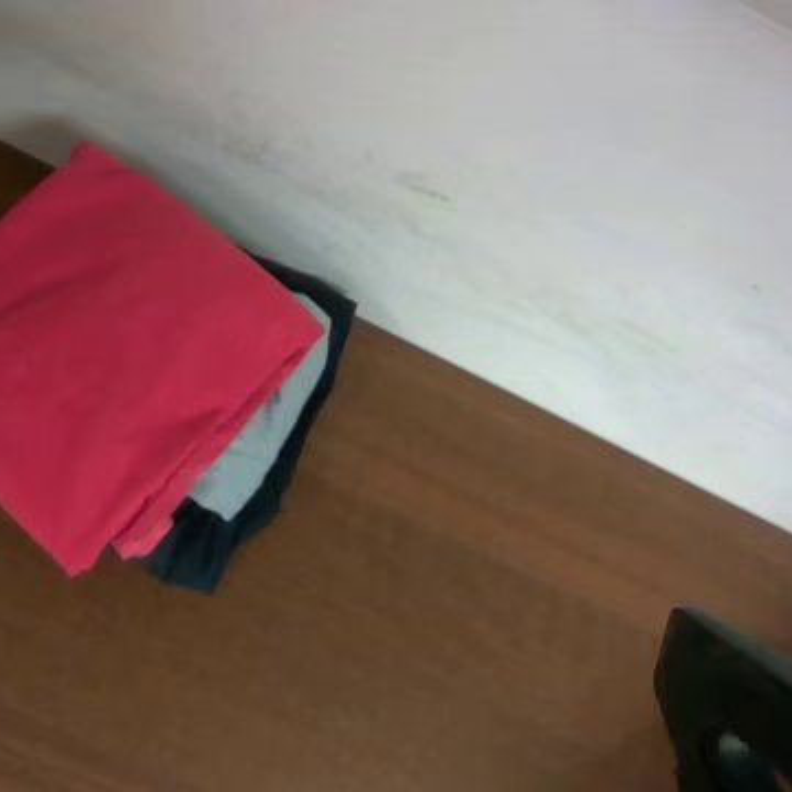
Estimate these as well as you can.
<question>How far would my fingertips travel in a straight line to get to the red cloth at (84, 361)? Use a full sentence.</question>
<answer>Measured from the fingertips, the red cloth at (84, 361) is 38.3 centimetres away.</answer>
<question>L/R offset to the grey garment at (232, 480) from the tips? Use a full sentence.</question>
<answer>Taken left-right from the claw, the grey garment at (232, 480) is located 5.7 centimetres to the left.</answer>
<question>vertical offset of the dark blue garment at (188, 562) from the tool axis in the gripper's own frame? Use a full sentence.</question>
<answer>The TCP, moving up or down in the gripper's own frame to center on the dark blue garment at (188, 562), needs to go 24.3 centimetres down.</answer>
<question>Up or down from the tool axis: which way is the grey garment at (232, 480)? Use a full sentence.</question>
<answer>To aim directly at the grey garment at (232, 480), the end effector must shift, in its own frame, down.</answer>
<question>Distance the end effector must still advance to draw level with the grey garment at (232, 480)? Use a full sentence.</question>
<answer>The grey garment at (232, 480) lies ahead of the gripper tips, along the gripper axis, by 32.8 centimetres.</answer>
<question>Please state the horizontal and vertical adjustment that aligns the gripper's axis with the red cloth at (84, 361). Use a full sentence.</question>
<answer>To center the red cloth at (84, 361) on the tool axis, the gripper moves 14.6 centimetres to the left and 10.3 centimetres down.</answer>
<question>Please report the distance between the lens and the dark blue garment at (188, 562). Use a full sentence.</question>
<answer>Seen from the camera, the dark blue garment at (188, 562) lies at a depth of 48.8 centimetres.</answer>
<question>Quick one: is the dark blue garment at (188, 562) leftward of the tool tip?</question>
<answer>Yep.</answer>
